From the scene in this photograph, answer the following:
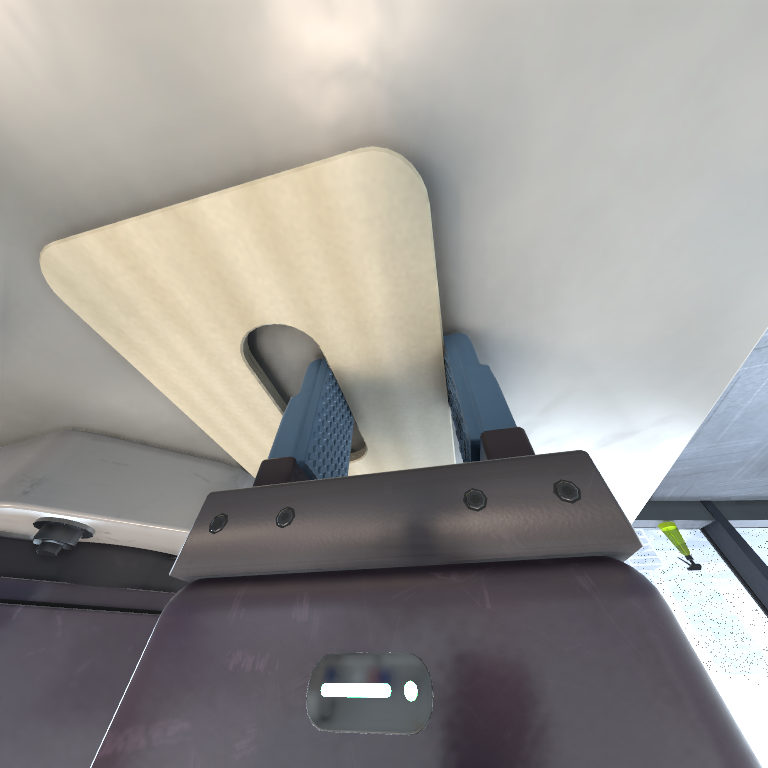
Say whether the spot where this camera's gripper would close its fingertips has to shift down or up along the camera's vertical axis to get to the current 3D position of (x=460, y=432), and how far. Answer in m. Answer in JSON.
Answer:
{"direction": "down", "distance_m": 0.020}

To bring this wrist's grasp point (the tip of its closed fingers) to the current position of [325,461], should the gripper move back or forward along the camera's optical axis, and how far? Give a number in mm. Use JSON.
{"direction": "back", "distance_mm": 33}

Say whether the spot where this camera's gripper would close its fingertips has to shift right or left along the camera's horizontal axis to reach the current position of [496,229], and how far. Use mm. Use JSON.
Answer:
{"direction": "right", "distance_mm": 33}

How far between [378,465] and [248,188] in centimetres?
14.4

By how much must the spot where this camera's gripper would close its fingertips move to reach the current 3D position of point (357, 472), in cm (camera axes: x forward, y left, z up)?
(4.6, 2.1, -5.9)

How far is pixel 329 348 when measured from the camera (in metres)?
0.11

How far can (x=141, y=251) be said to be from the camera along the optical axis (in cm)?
8.7

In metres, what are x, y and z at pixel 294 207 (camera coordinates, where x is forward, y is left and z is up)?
(0.078, 0.025, 0.050)

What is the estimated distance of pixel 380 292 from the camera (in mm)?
95

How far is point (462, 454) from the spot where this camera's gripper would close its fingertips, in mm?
47

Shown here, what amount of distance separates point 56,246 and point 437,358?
0.13 meters

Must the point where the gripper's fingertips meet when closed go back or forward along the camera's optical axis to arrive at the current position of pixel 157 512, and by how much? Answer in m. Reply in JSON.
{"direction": "forward", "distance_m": 0.026}

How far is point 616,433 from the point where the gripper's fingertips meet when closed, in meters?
0.14

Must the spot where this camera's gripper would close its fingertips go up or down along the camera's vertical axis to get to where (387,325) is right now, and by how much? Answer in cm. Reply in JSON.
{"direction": "up", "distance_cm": 1.9}

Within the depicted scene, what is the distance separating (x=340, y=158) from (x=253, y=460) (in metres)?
0.16

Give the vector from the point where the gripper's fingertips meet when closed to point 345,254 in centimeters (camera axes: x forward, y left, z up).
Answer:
(-4.4, 1.6, 3.8)

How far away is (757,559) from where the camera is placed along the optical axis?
1.62 m

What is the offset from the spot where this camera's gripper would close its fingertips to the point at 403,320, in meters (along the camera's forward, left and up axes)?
(-0.029, -0.003, 0.021)

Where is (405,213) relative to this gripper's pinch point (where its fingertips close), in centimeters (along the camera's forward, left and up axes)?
(-5.2, -0.2, 4.6)

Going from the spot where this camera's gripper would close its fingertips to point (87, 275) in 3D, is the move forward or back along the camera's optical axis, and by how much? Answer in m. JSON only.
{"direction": "back", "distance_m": 0.039}
